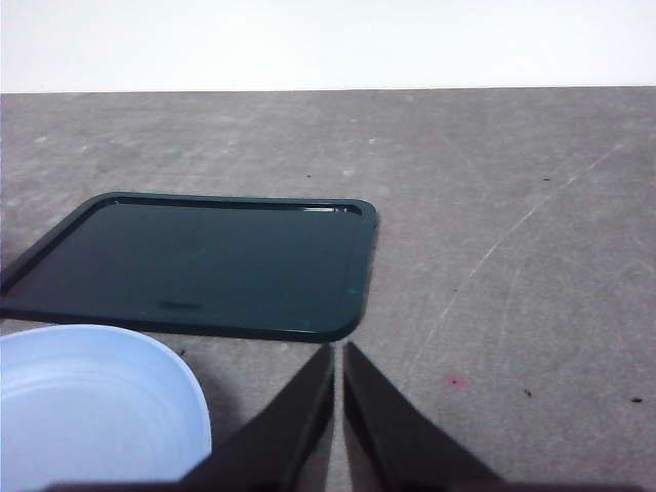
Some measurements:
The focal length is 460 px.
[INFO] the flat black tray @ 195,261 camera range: 34 cm
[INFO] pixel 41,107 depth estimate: 71 cm
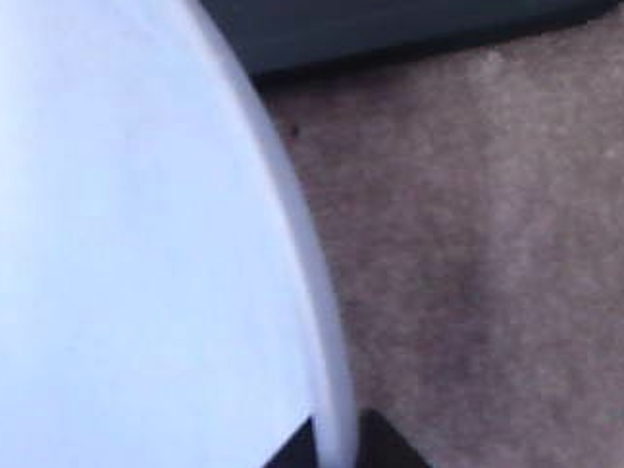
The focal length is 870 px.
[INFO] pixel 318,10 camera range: 24 cm
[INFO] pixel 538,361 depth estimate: 19 cm
